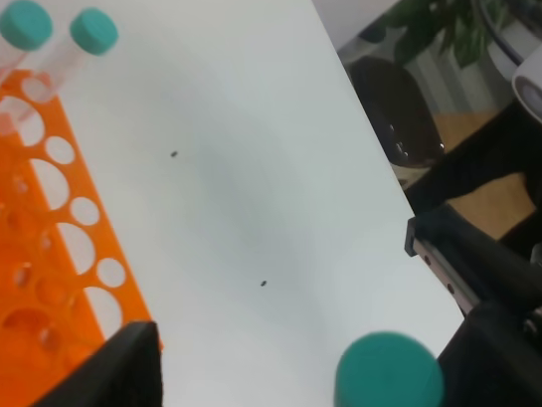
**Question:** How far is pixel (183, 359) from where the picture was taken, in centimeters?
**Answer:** Approximately 39.0 centimeters.

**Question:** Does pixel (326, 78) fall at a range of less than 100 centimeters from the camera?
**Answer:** yes

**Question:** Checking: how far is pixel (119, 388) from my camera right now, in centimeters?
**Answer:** Close to 11.0 centimeters.

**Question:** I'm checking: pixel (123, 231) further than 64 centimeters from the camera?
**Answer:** no

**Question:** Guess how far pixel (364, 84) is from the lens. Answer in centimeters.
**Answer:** Somewhere near 133.0 centimeters.

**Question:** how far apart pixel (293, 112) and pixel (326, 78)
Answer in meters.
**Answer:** Roughly 0.095 meters.

